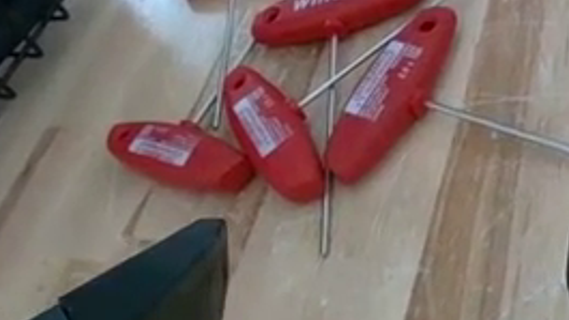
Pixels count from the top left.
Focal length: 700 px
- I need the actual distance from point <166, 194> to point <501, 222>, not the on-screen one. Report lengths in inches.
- around 5.6 in
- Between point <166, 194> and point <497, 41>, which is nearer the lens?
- point <497, 41>
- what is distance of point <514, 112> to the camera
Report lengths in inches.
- around 9.1 in
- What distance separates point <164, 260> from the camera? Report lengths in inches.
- around 3.6 in
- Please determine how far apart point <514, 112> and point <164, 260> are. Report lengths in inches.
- around 6.8 in
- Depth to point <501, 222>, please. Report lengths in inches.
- around 8.4 in
